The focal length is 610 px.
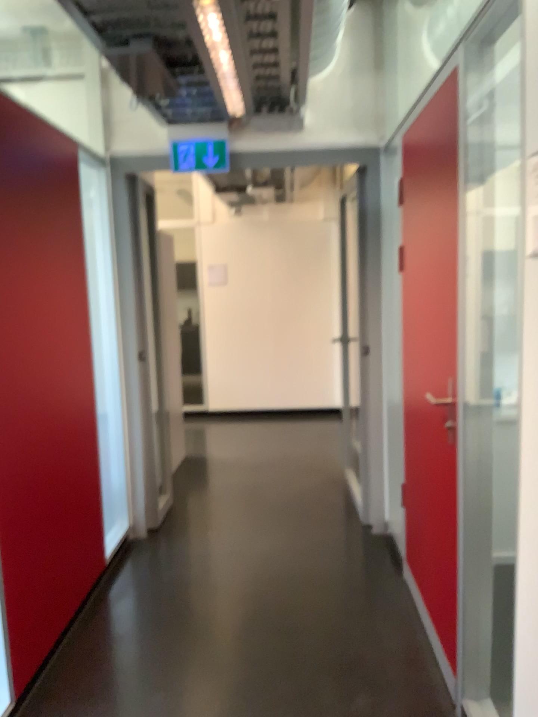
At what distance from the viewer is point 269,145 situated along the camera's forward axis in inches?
130

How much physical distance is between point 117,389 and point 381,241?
1.71 m

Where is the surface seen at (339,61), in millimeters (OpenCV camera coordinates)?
(365, -1561, 3203)

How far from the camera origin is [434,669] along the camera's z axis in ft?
7.34

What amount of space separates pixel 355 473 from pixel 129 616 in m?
1.71

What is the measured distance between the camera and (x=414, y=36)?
3133 millimetres

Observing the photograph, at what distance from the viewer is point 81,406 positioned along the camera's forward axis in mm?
2803

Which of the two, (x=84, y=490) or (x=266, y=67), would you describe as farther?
(x=84, y=490)

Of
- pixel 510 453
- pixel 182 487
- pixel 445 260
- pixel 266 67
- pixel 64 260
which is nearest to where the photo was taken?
pixel 510 453

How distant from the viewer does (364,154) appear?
3328 millimetres

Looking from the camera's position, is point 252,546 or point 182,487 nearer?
point 252,546

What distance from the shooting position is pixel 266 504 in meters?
4.02

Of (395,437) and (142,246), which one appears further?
(142,246)

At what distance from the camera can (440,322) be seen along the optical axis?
6.98ft

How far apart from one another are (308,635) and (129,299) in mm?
2092

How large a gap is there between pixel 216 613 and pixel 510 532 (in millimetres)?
1405

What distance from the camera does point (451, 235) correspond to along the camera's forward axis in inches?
75.5

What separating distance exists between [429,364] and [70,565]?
5.67ft

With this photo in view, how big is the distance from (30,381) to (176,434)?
2.51 meters

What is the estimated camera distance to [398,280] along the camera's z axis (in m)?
2.91

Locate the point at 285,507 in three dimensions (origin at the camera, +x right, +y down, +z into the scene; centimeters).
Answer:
(10, 99, 397)

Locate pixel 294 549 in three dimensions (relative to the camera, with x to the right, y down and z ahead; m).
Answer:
(0.13, 1.06, 3.33)

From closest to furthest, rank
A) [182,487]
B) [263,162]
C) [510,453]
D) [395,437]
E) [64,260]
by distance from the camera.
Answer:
[510,453] < [64,260] < [395,437] < [263,162] < [182,487]
